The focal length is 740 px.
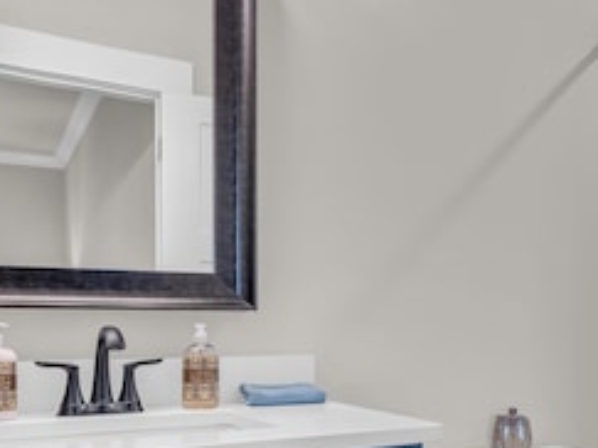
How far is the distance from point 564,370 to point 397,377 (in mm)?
596

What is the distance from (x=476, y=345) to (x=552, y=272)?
36 cm

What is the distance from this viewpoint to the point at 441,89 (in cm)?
207

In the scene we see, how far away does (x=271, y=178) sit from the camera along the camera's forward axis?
182cm

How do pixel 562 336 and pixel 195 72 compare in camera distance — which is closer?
pixel 195 72

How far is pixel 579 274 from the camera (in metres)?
2.20

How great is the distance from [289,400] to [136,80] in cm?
77

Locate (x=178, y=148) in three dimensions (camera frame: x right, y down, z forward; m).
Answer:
(-0.26, -0.16, 1.76)

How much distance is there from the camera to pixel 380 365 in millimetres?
1876

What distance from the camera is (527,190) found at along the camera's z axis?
2.15m

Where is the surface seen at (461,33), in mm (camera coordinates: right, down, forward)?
(460, -519, 2122)

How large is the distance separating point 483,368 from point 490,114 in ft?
2.36

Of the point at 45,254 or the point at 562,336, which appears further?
the point at 562,336

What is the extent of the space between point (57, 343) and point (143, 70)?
0.62 meters

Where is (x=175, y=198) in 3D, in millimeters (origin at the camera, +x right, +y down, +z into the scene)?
(-263, -47, 1741)

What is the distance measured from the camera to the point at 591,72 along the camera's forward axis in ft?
7.56

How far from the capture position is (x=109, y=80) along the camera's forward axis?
1.72m

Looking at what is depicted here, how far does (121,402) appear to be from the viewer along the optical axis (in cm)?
155

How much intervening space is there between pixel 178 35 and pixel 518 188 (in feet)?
3.31

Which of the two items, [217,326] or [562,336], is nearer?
[217,326]

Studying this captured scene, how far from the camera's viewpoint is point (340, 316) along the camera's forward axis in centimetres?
185
